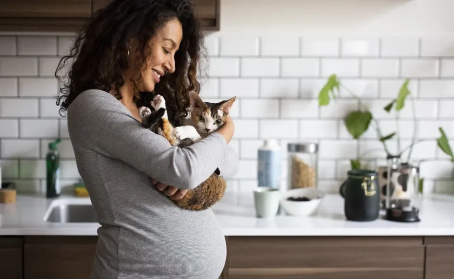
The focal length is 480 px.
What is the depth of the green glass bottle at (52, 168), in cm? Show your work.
Endpoints: (54, 139), (54, 197)
True size ≈ 26.5 cm
Size in pixels = 197 − 139 = 58 px
Depth = focal length × true size ÷ size in pixels = 480 × 26.5 ÷ 58 = 219.3 cm
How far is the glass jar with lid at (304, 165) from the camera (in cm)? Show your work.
Endpoints: (302, 142), (302, 187)
True size ≈ 20.1 cm
Size in pixels = 187 − 142 = 45 px
Depth = focal length × true size ÷ size in pixels = 480 × 20.1 ÷ 45 = 214.4 cm
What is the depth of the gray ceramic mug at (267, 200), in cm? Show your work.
Endpoints: (266, 186), (266, 218)
True size ≈ 12.2 cm
Size in pixels = 218 − 186 = 32 px
Depth = focal length × true size ÷ size in pixels = 480 × 12.2 ÷ 32 = 183.0 cm
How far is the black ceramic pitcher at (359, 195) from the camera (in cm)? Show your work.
Endpoints: (359, 169), (359, 221)
True size ≈ 19.9 cm
Size in pixels = 221 − 169 = 52 px
Depth = focal length × true size ÷ size in pixels = 480 × 19.9 ÷ 52 = 183.7 cm
